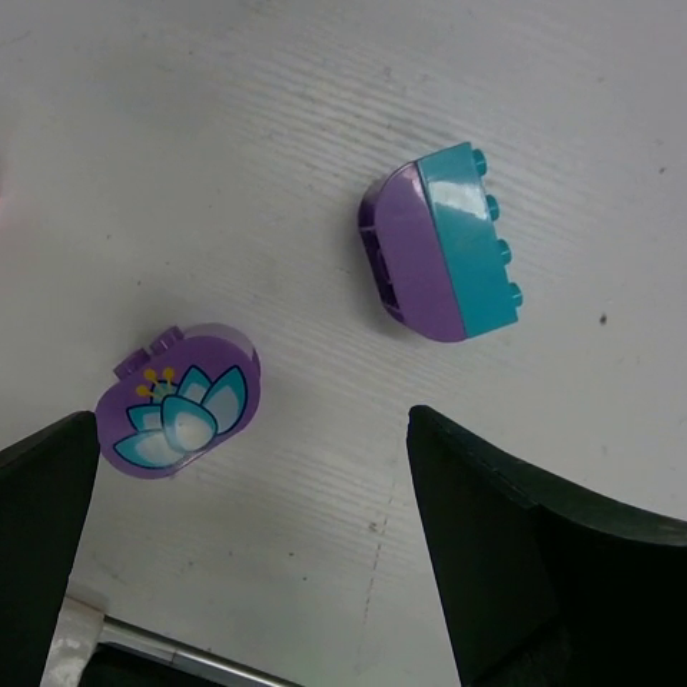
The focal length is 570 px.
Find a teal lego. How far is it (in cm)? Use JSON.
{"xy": [477, 256], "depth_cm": 19.0}
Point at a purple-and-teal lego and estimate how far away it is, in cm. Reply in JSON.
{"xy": [438, 258], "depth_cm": 18.9}
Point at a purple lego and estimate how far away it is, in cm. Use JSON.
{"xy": [398, 229], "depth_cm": 18.8}
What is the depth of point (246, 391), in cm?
19.8
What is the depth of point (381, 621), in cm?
25.1
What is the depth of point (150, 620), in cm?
24.9
